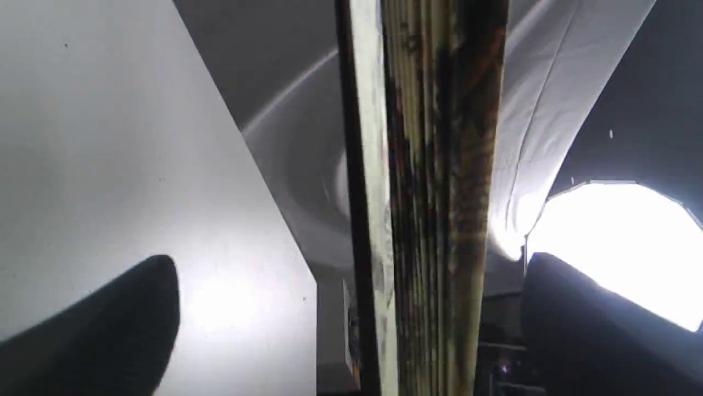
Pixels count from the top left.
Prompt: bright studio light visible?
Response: Yes.

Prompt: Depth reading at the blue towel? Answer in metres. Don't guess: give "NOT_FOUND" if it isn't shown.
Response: NOT_FOUND

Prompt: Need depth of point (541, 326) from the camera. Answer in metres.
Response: 0.11 m.

